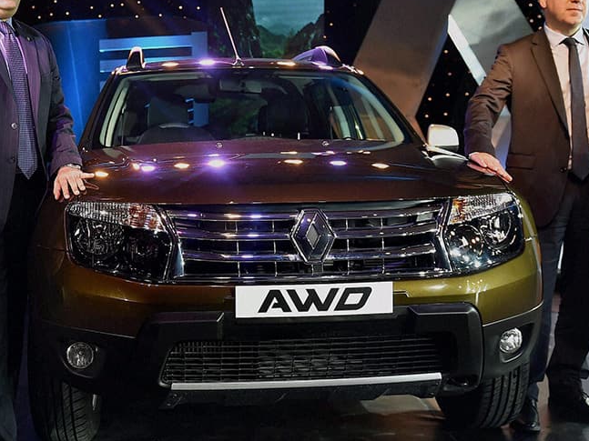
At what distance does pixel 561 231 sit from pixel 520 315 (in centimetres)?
77

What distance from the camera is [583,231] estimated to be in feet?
9.39

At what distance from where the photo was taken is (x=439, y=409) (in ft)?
9.68

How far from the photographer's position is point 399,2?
6.72 metres

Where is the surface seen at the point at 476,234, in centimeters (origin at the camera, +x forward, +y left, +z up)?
(216, -50, -4)

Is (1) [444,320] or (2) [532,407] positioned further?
(2) [532,407]

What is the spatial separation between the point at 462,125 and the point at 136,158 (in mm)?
5985

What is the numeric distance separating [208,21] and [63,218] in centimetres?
534

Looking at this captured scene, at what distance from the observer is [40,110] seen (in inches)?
92.4

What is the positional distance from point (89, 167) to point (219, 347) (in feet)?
2.44

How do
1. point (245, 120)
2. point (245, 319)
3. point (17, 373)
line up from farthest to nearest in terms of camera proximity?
point (245, 120)
point (17, 373)
point (245, 319)

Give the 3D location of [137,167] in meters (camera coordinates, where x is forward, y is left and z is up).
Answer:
(2.25, 0.45, 0.15)

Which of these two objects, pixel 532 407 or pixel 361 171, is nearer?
pixel 361 171

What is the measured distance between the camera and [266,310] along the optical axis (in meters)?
1.95

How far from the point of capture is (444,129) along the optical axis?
2.85 m

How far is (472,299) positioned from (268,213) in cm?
59

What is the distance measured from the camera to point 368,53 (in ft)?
22.0

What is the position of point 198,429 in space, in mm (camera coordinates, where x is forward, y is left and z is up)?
(2711, 332, -727)

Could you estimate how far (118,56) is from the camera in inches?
297

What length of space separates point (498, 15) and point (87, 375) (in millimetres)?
5478

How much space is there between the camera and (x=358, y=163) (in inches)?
89.9

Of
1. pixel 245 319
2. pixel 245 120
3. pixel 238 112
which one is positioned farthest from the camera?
pixel 238 112

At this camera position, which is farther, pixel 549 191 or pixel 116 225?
pixel 549 191
